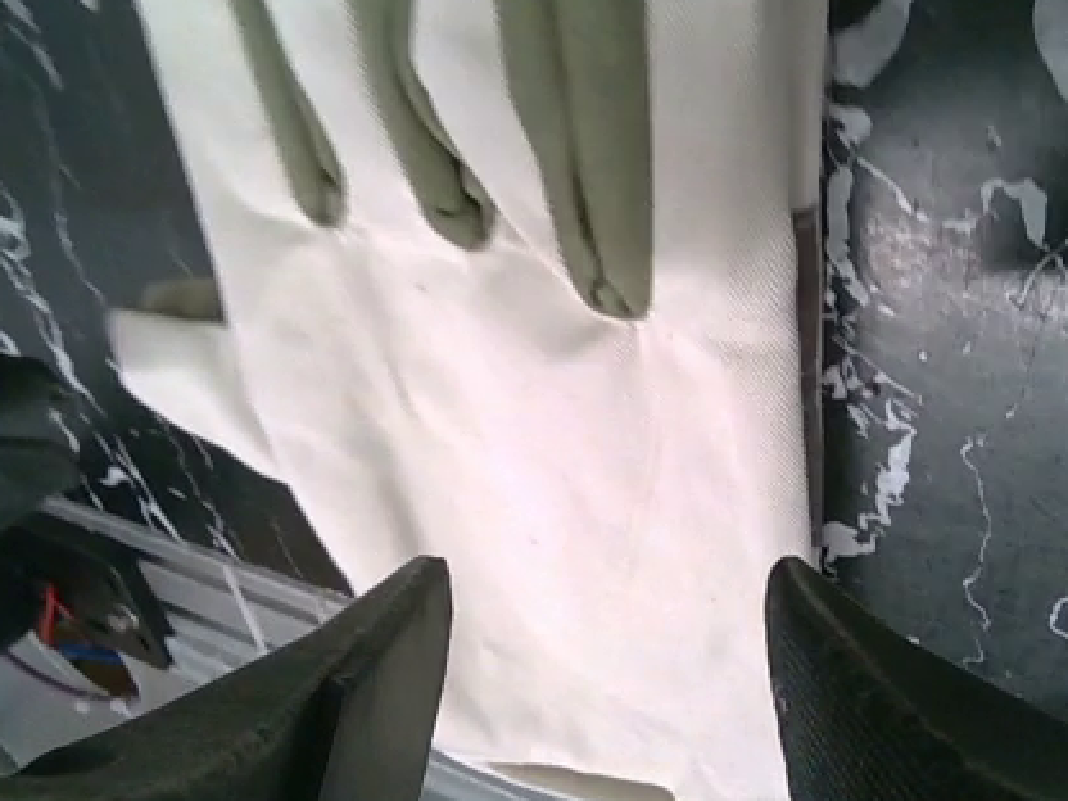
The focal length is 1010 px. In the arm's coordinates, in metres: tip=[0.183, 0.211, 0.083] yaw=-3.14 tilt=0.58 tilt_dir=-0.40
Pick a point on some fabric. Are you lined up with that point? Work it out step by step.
Fabric: pixel (460, 406)
Going straight down, the gripper lands at: (747, 419)
Error right in the image ~ -0.067 m
Error up in the image ~ -0.021 m
Image right, in the arm's axes = (cos(yaw), sin(yaw)) = (cos(-3.14), sin(-3.14)) = (-1.000, -0.002)
Image up, in the arm's axes = (-sin(yaw), cos(yaw)) = (0.002, -1.000)
Move = error right * image right + error up * image up = -0.067 * (-1.000, -0.002) + (-0.021) * (0.002, -1.000) = (0.067, 0.021) m
Goal = tip + move = (0.183, 0.211) + (0.067, 0.021) = (0.250, 0.232) m
Length of the move = sqrt(0.067**2 + 0.021**2) = 0.070 m
Lined up (within 0.02 m)? 0.070 >= 0.02, so no
